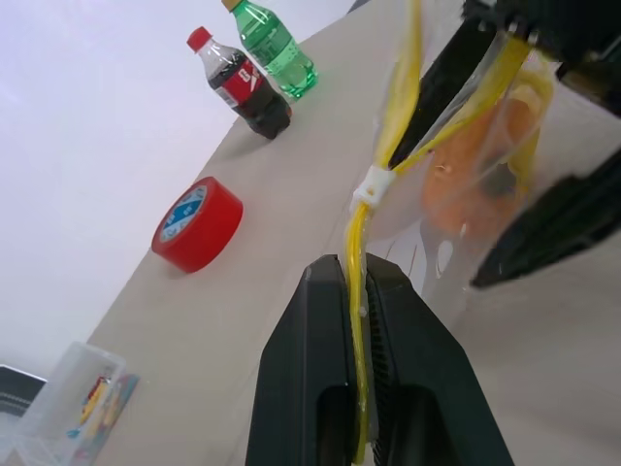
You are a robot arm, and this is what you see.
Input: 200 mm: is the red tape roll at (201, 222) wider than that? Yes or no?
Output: no
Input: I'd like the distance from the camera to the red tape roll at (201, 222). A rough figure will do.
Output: 397 mm
